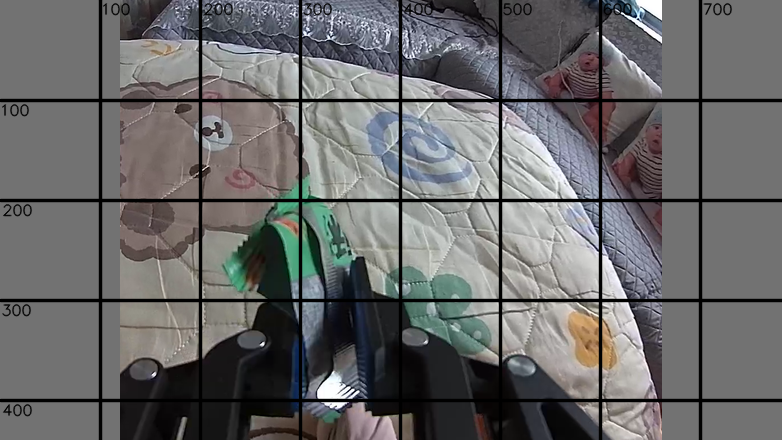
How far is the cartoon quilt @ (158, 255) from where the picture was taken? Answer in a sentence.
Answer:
The z-distance from the camera to the cartoon quilt @ (158, 255) is 19cm.
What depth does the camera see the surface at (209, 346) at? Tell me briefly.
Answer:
The camera is separated from the surface at (209, 346) by 18cm.
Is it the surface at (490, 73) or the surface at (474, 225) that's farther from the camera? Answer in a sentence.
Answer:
Of the surface at (490, 73) and the surface at (474, 225), the camera is farther from the surface at (490, 73).
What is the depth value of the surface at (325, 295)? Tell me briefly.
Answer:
From the lens, the surface at (325, 295) is about 10cm away.
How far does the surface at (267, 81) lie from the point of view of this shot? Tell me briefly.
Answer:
The surface at (267, 81) appears at a camera distance of 35cm.
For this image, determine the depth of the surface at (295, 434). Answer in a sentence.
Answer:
In camera coordinates, the surface at (295, 434) has a depth of 16cm.
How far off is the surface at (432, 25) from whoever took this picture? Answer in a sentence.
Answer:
Relative to the camera, the surface at (432, 25) sits at a depth of 123cm.
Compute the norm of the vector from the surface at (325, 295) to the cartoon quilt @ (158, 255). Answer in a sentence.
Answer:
The straight-line distance between the surface at (325, 295) and the cartoon quilt @ (158, 255) is 17cm.
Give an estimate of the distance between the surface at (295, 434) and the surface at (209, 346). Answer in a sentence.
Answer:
A straight line from the surface at (295, 434) to the surface at (209, 346) would be 7cm long.
